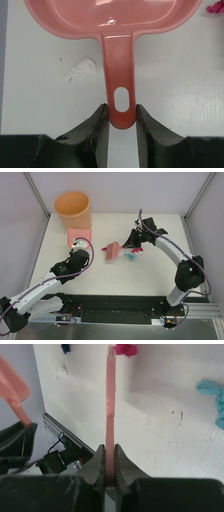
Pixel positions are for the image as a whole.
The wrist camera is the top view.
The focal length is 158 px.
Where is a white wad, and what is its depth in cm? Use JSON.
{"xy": [81, 69], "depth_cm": 33.3}
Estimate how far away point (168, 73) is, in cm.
29.6
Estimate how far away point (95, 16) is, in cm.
13.4
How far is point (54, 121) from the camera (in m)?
0.344
